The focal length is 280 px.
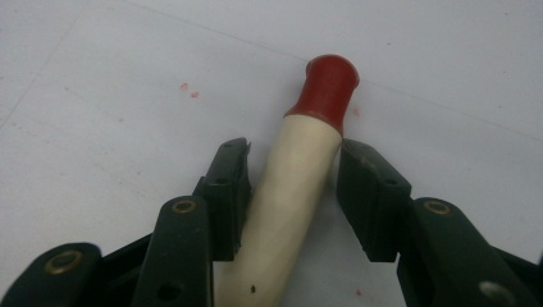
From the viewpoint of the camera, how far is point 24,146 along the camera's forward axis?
0.11 metres

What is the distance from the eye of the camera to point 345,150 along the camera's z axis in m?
0.09

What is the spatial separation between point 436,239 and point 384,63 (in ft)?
0.32

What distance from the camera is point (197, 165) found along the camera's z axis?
113 millimetres

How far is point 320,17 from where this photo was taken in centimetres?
13.7

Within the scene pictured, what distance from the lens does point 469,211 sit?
0.376ft

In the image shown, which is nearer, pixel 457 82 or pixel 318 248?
pixel 318 248

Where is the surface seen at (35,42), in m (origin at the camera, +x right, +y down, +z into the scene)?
(-0.105, -0.049, 0.123)

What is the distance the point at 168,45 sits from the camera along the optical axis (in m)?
0.13

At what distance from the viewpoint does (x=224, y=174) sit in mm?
74

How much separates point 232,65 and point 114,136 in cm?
5.8

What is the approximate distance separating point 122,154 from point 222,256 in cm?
6.7

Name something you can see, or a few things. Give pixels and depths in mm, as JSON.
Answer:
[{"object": "handle", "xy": [295, 192], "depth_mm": 82}]

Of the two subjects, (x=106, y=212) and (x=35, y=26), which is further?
(x=35, y=26)

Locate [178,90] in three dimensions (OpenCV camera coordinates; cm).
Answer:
(-4.0, -2.8, 12.1)

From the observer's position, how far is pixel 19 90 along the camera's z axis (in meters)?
0.12

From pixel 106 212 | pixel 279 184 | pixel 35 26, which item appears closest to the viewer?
pixel 279 184

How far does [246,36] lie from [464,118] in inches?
4.24
